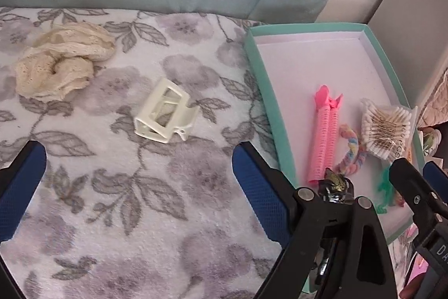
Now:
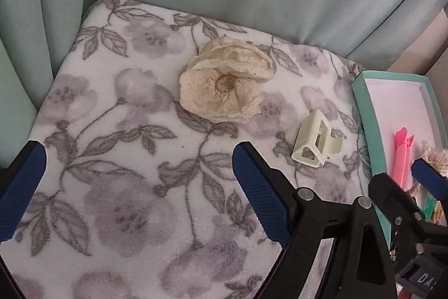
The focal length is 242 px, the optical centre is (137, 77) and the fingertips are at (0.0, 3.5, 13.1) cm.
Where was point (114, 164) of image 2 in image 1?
out of view
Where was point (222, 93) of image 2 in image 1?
[51, 75]
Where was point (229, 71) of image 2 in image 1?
[58, 54]
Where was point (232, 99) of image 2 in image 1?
[52, 79]
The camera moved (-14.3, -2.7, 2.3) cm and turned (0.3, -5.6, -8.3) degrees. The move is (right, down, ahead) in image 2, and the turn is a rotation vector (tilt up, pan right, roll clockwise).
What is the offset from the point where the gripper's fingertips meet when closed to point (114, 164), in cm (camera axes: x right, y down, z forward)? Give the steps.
Match in image 1: out of view, so can't triangulate
Depth: about 19.2 cm
Right of the camera: about -1.9 cm
Down from the camera: about 7.3 cm
Offset = (right, down, depth) - fingertips = (-1.9, 7.3, 19.2) - (0.0, 3.5, 13.1) = (-1.9, 3.8, 6.1) cm
Between the fingers? no
